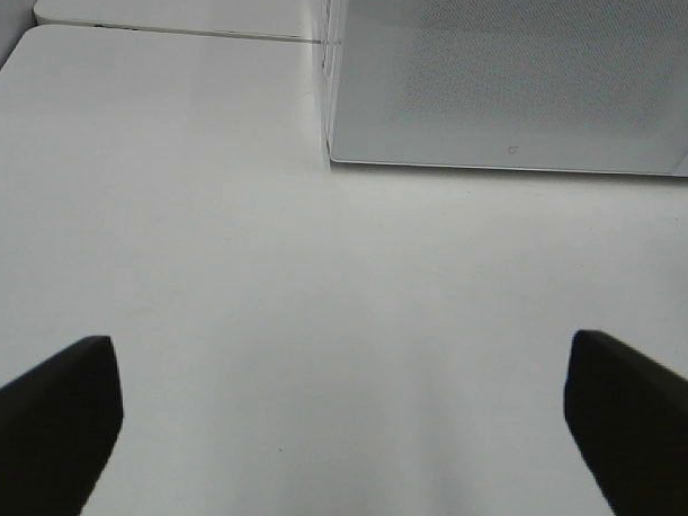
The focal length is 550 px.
Need the camera-distance difference: the spot at 271,82 minus the spot at 23,318. I need it in cm. Reply in plain English.
Answer: Roughly 20.5 cm.
Check which of the spot at 77,273 and the spot at 167,108 is farther from the camera. Reply in plain English.
Answer: It would be the spot at 167,108.
Which sits further from the lens, the spot at 429,121 or the spot at 675,469? Reply in plain English.
Answer: That would be the spot at 429,121.
How far is the spot at 592,112 from where the picture was taken in cm? Reply in plain English.
Answer: Its depth is about 48.4 cm.
In three-dimensional space, how far apart are the spot at 23,318 and the spot at 167,108 in cm? Reply in plain English.
Answer: My estimate is 26.2 cm.
If you stretched a string from the spot at 429,121 straight to the spot at 675,469, how long would it be in cm? Reply in plain English.
Answer: That's roughly 42.4 cm.
Report the point-to-point distance between the spot at 77,273 and the spot at 271,82. I need it in cm. Reply in plain English.
Answer: 30.0 cm
